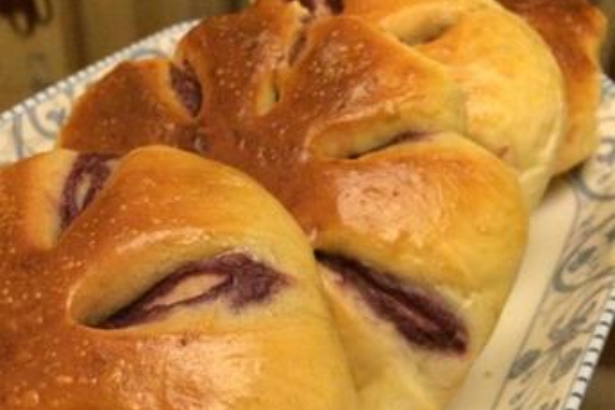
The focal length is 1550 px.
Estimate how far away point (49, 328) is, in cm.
29.3
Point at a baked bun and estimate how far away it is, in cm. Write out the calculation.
Location: (344, 187)
Edges: (197, 25), (483, 344)
Apparent size = √((483 - 197)² + (344 - 25)²) = 428 px
Real size ≈ 9.0 cm
Distance from the camera = focal length · real size / apparent size = 1550 · 9.0 / 428 = 32.6 cm
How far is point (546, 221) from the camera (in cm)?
39.7
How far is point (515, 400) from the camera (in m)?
0.34
